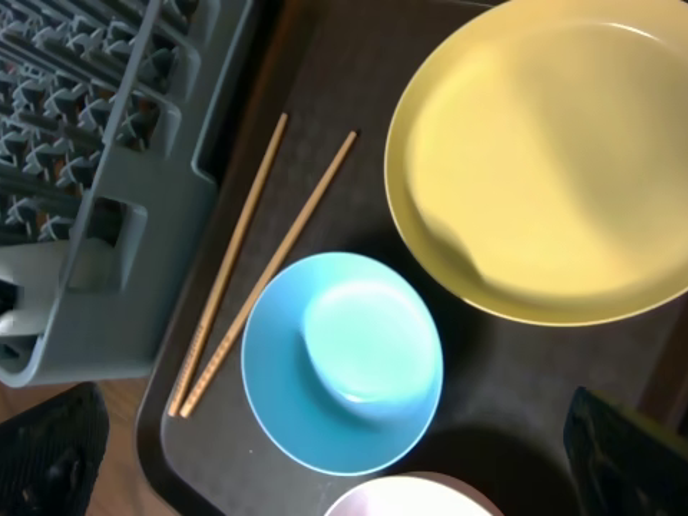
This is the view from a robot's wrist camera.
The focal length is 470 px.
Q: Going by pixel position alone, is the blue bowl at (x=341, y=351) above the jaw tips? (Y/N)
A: Y.
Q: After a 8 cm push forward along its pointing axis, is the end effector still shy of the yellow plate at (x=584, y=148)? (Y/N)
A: Y.
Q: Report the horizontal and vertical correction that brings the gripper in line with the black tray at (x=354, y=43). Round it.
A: Right: 2 cm; up: 7 cm.
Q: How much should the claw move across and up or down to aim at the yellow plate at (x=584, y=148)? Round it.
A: Right: 14 cm; up: 2 cm.
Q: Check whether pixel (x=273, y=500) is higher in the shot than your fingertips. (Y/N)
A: N.
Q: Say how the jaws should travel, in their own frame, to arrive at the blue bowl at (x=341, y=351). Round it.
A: Right: 1 cm; down: 11 cm; forward: 18 cm.
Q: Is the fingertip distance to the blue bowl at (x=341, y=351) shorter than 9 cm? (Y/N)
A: N.
